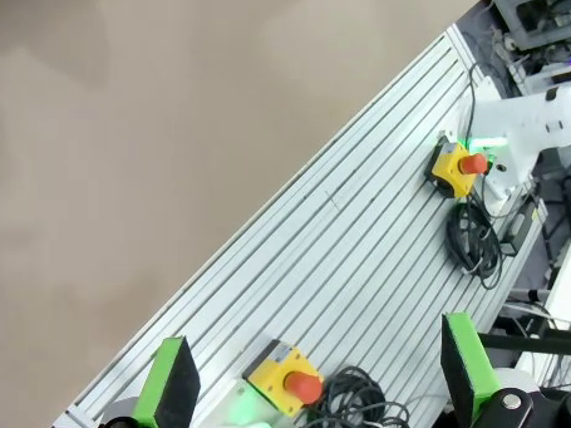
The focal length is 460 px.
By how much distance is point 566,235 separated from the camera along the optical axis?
2612 millimetres

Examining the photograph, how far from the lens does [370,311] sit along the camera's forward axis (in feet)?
2.435

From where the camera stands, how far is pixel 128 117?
0.410m

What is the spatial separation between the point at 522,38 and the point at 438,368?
88.57 inches

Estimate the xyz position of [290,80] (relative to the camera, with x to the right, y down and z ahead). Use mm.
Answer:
(5, -152, 507)

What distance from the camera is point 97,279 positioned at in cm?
39.1

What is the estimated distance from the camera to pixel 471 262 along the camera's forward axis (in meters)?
0.831

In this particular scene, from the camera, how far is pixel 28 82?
358 mm

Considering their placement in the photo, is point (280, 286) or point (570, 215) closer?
point (280, 286)

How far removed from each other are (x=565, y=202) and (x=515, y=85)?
895mm

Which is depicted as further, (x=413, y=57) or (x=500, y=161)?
(x=500, y=161)

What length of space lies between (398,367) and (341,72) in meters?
0.523

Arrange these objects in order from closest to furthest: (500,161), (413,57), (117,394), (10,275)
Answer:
1. (10,275)
2. (117,394)
3. (413,57)
4. (500,161)

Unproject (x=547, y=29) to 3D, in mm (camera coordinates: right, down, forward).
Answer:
(1517, -1079, 2196)

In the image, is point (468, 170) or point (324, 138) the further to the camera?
point (468, 170)

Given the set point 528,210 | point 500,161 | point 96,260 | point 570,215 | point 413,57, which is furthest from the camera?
point 570,215

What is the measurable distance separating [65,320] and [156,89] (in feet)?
0.769

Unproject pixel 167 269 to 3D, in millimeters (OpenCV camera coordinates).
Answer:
(-114, 53, 427)

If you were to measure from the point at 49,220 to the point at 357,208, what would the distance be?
1.605 ft

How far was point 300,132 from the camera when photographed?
0.512 m

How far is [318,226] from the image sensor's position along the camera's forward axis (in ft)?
2.264

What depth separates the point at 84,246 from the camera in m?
0.385

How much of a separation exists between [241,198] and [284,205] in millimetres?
194
